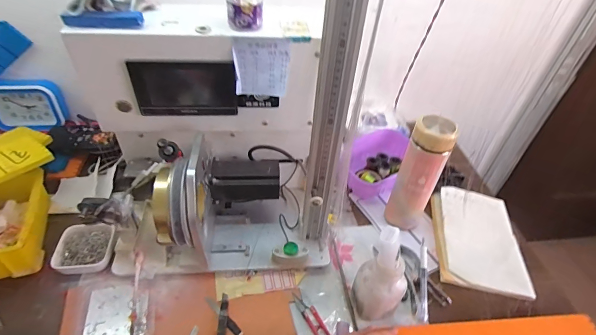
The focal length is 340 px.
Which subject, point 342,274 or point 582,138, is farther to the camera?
point 582,138

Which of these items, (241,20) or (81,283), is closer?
(241,20)

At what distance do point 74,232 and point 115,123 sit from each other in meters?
0.197

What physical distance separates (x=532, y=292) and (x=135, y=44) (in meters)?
0.738

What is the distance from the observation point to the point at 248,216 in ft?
2.036

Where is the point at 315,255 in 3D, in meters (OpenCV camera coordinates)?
(0.029, 0.146, 0.572)

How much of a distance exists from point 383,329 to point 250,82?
40.1cm

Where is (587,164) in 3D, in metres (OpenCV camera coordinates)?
(0.962, -0.011, 1.149)

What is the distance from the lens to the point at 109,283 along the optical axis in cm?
52.9

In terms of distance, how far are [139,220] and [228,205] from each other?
0.153 metres

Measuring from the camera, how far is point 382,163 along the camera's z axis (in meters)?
0.732

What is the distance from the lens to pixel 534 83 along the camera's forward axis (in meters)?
0.882

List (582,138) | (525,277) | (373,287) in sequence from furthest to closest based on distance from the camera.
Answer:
(582,138) → (525,277) → (373,287)

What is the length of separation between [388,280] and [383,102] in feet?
1.672

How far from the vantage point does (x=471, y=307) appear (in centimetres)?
53.9

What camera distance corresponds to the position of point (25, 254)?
505 millimetres

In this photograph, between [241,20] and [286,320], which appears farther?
[286,320]

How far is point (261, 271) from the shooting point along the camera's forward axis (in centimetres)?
56.2

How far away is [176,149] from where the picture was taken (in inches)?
18.92

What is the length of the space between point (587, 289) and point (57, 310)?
5.852 feet

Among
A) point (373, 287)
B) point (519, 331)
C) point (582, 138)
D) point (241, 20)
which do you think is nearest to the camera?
point (241, 20)

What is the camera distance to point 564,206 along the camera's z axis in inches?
50.79

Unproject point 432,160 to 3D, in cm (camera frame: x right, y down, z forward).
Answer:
(20.8, -1.1, 53.1)
